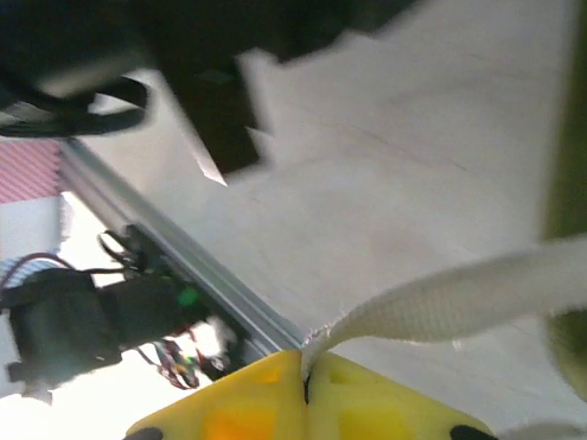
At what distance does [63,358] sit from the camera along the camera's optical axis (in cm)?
34.0

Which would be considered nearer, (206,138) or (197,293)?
(206,138)

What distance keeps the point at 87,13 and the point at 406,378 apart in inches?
9.97

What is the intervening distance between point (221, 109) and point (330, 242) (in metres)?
0.227

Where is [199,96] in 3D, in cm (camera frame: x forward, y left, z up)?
(7.2, 1.5, 1.9)

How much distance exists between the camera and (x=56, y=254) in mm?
688

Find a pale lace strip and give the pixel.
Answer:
(493,289)

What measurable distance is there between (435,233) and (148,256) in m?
0.324

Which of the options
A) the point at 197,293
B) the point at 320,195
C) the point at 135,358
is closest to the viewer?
the point at 320,195

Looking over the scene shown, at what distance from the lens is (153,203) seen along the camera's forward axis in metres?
0.458

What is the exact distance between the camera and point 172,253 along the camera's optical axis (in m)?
0.448

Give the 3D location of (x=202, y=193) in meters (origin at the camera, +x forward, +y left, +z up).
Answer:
(0.393, 0.077, 0.022)

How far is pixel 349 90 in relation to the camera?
265mm

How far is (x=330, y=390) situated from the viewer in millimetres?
75

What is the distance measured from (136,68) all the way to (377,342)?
0.759 ft

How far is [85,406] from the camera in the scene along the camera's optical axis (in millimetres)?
732

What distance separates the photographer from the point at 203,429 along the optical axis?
0.068 m

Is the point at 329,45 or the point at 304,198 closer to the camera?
the point at 329,45
